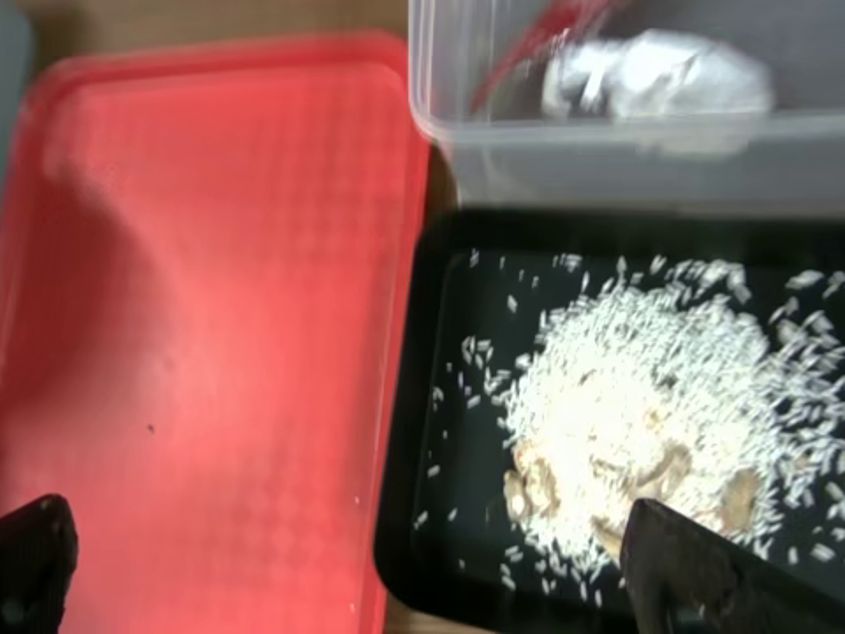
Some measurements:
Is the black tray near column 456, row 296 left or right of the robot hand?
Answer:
right
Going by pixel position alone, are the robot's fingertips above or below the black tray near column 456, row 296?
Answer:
Below.
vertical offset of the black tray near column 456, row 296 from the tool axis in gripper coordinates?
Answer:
Down 0.046 meters.
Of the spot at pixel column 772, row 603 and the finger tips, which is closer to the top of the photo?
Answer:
The finger tips.
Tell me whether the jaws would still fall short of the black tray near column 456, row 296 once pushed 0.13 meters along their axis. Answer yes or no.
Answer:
Yes.
